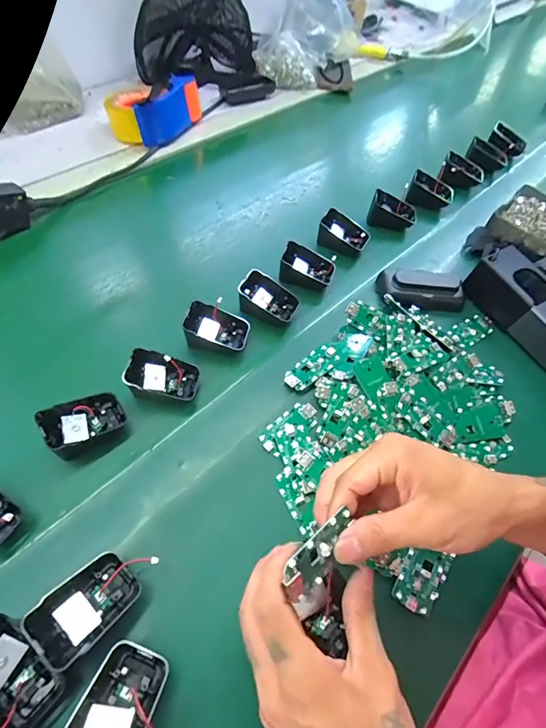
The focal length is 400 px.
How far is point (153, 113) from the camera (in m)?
0.641
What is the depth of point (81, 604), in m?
0.272
